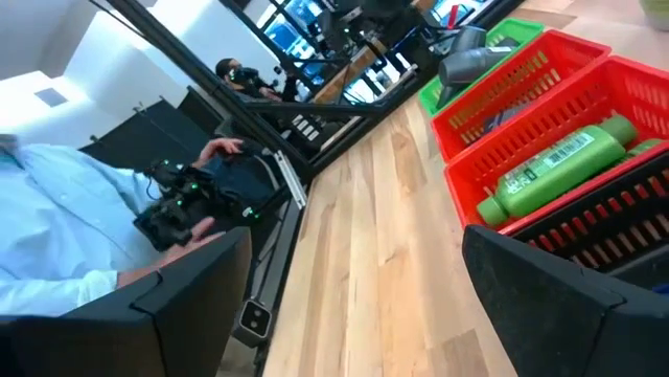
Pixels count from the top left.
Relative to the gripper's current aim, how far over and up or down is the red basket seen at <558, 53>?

22.0cm to the right, then 6.2cm up.

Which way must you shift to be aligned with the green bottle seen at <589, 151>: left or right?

Right.

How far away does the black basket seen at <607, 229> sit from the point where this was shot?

20.1cm.

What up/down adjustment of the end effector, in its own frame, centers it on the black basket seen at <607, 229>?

3.9cm down.

